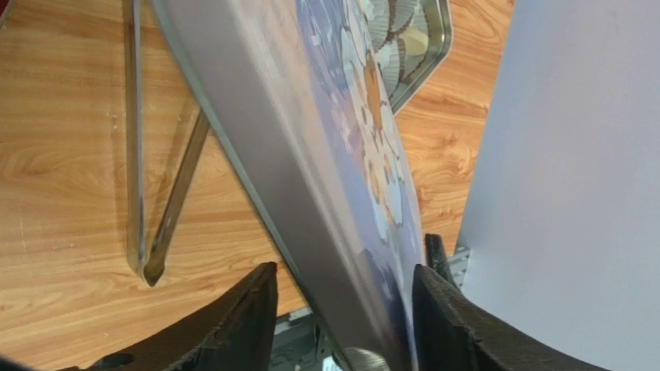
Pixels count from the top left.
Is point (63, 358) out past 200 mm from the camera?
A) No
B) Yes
B
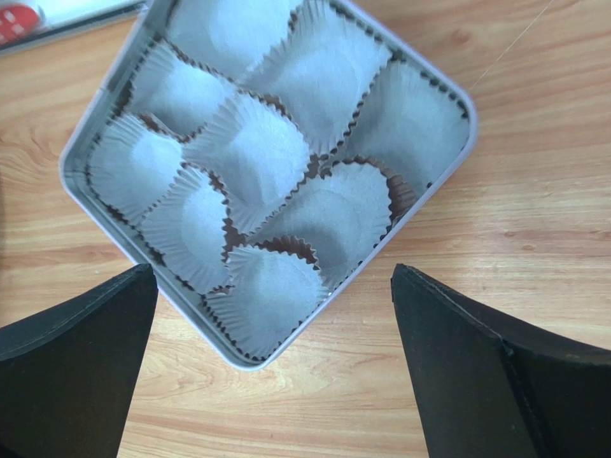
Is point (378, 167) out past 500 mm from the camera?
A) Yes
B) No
B
